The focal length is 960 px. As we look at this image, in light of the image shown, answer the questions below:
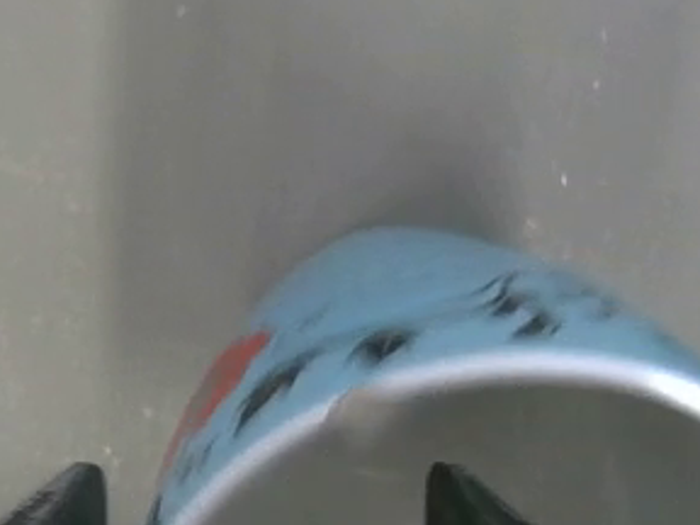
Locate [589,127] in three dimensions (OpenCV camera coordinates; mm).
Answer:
(46, -26, 190)

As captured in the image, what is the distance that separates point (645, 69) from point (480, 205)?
4.0 cm

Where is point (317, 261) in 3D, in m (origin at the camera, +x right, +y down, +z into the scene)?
(-0.006, 0.000, 0.182)

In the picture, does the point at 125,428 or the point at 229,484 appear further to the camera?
the point at 125,428

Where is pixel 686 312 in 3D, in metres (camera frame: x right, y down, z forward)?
(0.069, 0.011, 0.201)

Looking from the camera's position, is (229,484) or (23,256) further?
(23,256)

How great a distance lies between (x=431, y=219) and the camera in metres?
0.19

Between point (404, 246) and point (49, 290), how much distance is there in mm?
74

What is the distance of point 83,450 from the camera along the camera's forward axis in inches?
7.83

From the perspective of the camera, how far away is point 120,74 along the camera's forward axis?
18.0cm

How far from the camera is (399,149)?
0.19 m

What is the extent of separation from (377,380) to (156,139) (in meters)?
0.10

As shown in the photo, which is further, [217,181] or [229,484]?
[217,181]

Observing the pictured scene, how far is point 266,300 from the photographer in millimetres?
181

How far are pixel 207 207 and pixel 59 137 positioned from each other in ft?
0.10

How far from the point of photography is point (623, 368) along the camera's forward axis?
93 millimetres

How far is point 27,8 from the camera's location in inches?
6.92

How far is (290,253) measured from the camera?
19.1cm

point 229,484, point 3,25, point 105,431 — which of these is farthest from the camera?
point 105,431

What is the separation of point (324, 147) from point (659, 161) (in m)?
0.07

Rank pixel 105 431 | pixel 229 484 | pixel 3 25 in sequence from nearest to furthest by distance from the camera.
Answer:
pixel 229 484, pixel 3 25, pixel 105 431

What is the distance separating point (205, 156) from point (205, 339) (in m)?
0.04

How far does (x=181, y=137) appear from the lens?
18.4 centimetres
